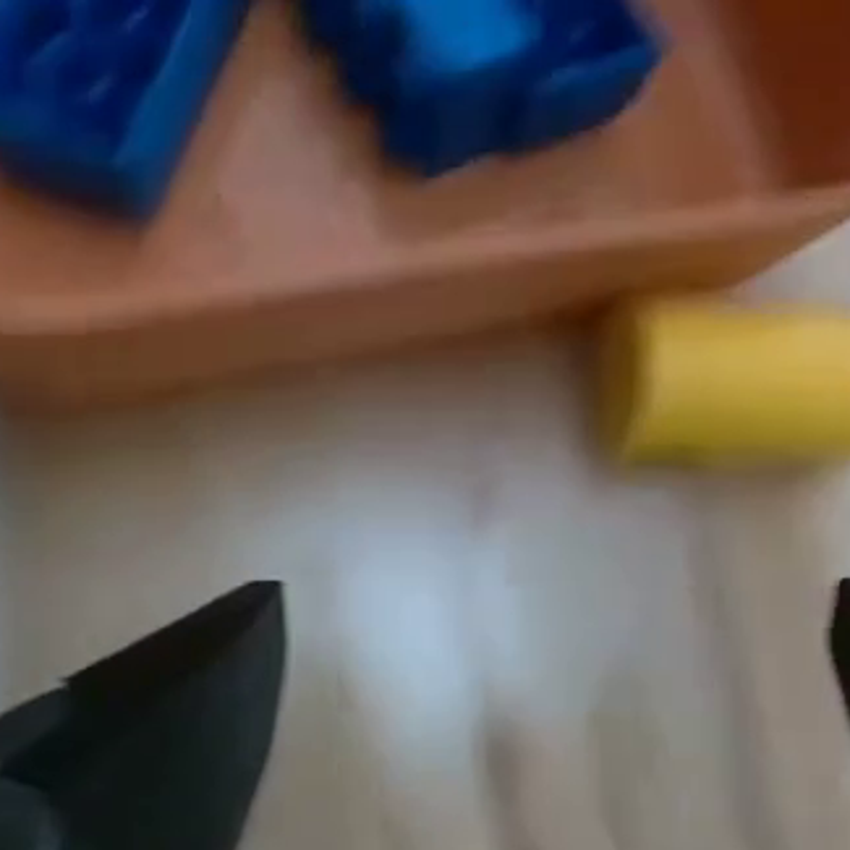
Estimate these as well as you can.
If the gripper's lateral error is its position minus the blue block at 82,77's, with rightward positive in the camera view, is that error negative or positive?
Positive
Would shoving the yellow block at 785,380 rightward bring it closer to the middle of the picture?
No
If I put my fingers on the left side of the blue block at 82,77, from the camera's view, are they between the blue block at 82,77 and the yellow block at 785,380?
No
